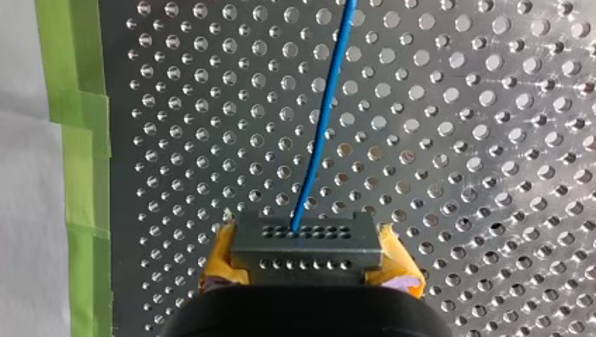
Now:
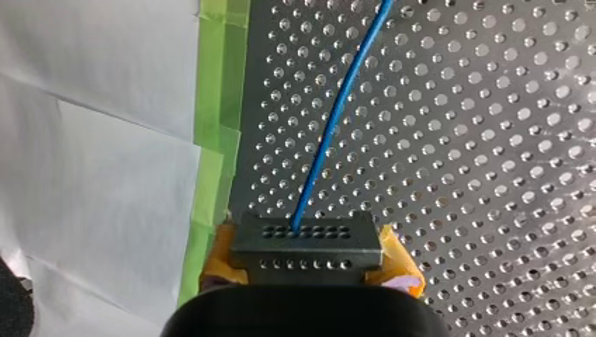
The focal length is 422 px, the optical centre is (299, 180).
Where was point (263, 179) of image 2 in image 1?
[149, 155]
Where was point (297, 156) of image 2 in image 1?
[187, 120]
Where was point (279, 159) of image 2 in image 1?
[164, 126]
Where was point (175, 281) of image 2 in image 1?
[63, 302]
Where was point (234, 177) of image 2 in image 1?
[110, 159]
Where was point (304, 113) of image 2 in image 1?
[186, 59]
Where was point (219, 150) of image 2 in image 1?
[85, 126]
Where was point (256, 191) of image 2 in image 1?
[143, 173]
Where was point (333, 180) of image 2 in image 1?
[238, 145]
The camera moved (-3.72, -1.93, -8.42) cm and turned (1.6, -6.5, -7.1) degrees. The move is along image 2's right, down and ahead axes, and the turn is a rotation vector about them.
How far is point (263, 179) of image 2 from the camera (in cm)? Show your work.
Same point in image 1: (149, 155)
Lens distortion: small
Corrected for the turn = (149, 155) rotated by (-1.6, 6.5, 7.1) degrees = (204, 153)
Disparity in x = 204 − 263 = -59 px
Pixels from centre = 204 − 299 = -95 px
Depth = (focal length × move right − pixels from centre × move ahead) / disparity = (422 × (-3.72) − (-95) × (-8.42)) / (-59) = (-1569.84 − 799.9) / (-59) = -2369.74 / (-59) = 40.2 cm
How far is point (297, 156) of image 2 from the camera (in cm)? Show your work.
Same point in image 1: (187, 120)
Lens distortion: small
Corrected for the turn = (187, 120) rotated by (-1.6, 6.5, 7.1) degrees = (244, 123)
Disparity in x = 244 − 297 = -53 px
Pixels from centre = 244 − 299 = -55 px
Depth = (focal length × move right − pixels from centre × move ahead) / disparity = (422 × (-3.72) − (-55) × (-8.42)) / (-53) = (-1569.84 − 463.1) / (-53) = -2032.94 / (-53) = 38.4 cm
